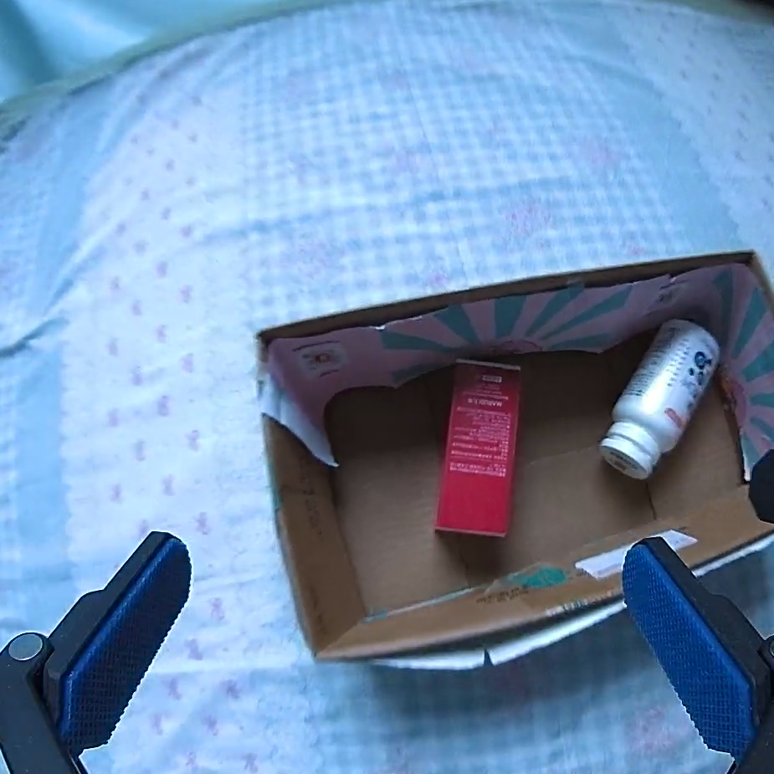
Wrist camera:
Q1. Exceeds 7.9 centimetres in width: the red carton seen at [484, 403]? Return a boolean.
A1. false

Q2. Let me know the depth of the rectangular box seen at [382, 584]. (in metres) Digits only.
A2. 0.32

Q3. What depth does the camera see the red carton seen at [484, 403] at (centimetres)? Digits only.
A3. 31

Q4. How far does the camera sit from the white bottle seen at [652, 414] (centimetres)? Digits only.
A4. 30

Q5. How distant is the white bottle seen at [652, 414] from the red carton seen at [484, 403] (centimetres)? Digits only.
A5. 11

